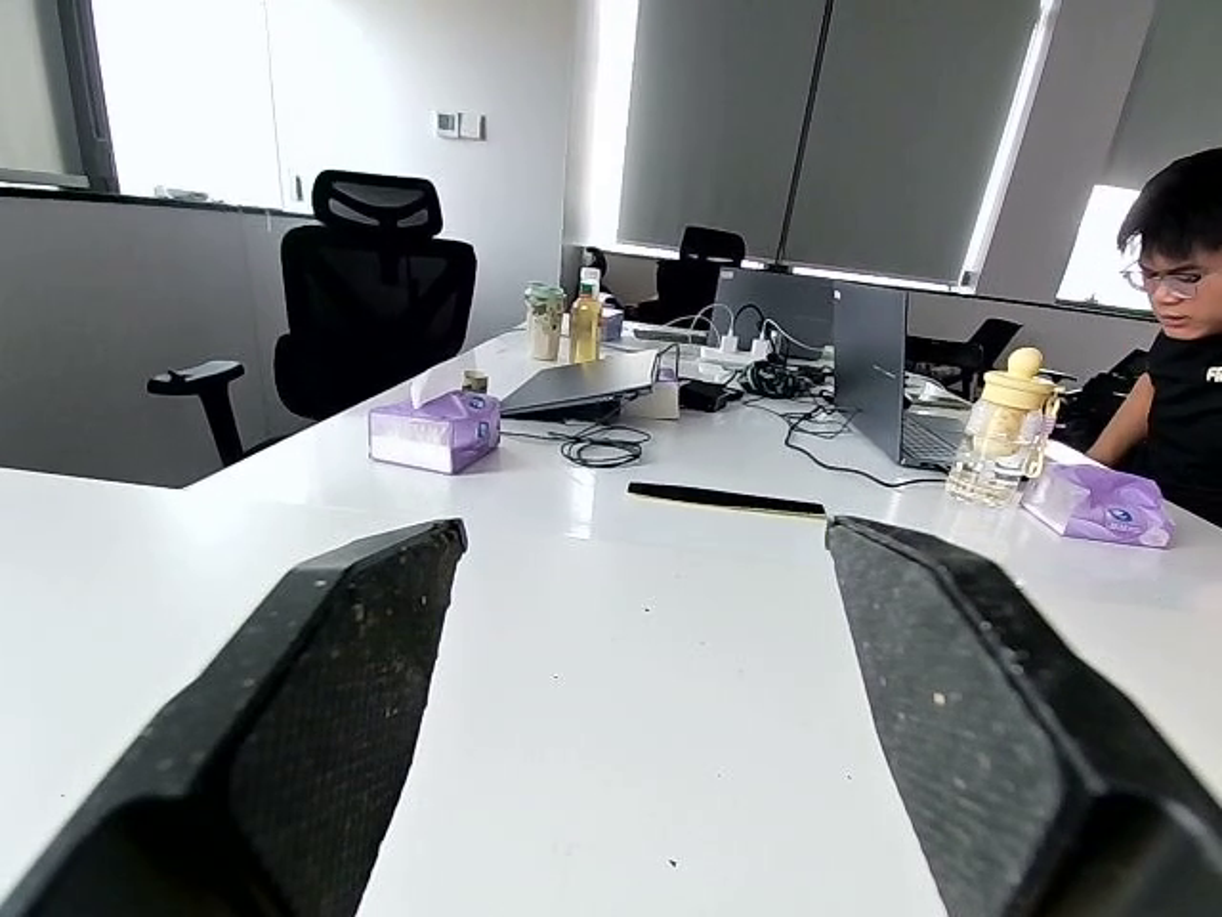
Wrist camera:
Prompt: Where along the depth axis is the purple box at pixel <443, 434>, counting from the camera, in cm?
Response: 58.7 cm

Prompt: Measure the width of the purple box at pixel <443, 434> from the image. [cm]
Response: 7.4 cm

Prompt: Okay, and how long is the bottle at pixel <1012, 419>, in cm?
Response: 18.2 cm

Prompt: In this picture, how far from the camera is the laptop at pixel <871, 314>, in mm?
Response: 855 mm

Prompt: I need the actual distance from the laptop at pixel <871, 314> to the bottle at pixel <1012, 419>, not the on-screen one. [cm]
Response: 27.2 cm

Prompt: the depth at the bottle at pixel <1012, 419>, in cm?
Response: 66.8 cm

